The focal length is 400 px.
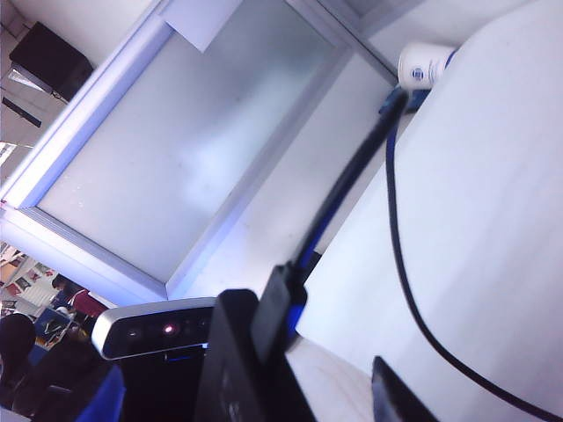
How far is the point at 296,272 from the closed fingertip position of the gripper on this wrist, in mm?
26

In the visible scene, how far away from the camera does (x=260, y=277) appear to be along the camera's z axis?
0.72 m

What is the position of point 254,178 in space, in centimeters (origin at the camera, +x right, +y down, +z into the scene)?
(-5.7, -5.6, 71.1)

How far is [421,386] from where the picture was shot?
27.7 cm

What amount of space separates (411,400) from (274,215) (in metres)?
0.64

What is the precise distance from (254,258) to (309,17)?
1.468 feet

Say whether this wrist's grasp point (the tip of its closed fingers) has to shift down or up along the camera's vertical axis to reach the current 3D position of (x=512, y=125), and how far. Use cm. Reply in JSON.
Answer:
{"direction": "up", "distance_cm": 11.4}

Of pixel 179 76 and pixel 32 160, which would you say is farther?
pixel 179 76

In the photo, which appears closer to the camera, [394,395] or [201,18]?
[394,395]

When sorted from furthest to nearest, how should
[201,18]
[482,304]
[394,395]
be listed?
1. [201,18]
2. [482,304]
3. [394,395]

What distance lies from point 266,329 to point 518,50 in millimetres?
458

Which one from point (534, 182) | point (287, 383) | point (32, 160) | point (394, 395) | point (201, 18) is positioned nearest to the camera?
point (394, 395)

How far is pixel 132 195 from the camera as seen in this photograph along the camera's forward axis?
66.7 cm

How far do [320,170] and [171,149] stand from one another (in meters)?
0.27

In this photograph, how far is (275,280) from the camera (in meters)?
0.11

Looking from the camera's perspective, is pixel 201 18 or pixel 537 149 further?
pixel 201 18

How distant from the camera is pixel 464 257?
31.6 centimetres

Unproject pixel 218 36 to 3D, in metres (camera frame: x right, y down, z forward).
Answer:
(-0.117, -0.300, 0.695)

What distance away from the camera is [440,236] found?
1.161ft

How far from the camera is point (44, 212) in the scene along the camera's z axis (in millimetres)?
623

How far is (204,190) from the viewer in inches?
27.70

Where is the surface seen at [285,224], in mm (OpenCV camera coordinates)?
(-2, 27, 731)

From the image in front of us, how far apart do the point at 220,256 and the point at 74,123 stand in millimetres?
308

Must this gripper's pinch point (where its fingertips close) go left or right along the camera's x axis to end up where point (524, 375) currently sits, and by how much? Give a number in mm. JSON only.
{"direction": "right", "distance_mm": 142}

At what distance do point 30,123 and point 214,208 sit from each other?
11.051 feet

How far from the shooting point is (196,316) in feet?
0.80

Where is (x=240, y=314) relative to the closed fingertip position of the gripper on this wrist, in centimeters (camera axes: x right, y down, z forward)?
(-0.6, -0.4, 3.3)
